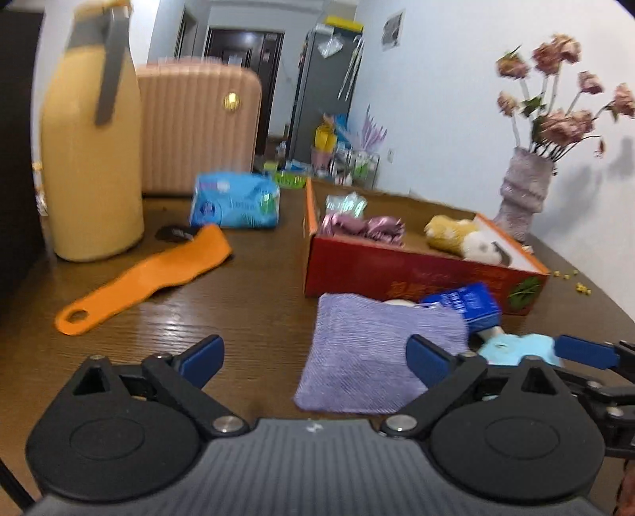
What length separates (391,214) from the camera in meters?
0.50

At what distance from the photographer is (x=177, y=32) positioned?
220.5 cm

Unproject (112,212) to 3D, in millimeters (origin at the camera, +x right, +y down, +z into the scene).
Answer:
(-237, -60, 283)

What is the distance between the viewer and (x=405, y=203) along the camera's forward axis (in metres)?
0.49

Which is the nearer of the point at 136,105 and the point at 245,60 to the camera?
the point at 136,105

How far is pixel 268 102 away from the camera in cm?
400.7

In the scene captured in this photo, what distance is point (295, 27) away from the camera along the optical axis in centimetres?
341.6

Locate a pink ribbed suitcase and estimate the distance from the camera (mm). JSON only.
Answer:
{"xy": [198, 126], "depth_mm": 426}

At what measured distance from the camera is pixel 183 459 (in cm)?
4.4

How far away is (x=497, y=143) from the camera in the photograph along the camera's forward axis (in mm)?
957

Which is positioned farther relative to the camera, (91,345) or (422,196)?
(422,196)

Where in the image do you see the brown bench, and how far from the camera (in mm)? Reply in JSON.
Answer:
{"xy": [245, 317], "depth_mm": 263}

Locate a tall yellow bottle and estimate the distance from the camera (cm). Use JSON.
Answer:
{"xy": [93, 158], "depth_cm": 23.5}

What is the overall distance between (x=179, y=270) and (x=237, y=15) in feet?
15.81

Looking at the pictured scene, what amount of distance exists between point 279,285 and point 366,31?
3115 mm

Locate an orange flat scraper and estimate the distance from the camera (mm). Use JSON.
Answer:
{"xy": [150, 278], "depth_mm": 275}

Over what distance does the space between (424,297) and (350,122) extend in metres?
2.79

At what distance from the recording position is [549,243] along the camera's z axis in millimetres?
729

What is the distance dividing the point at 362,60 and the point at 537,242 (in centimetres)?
255.7

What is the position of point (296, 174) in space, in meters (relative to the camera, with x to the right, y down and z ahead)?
(-0.190, -0.866, 2.770)

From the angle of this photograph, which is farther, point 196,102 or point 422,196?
point 422,196
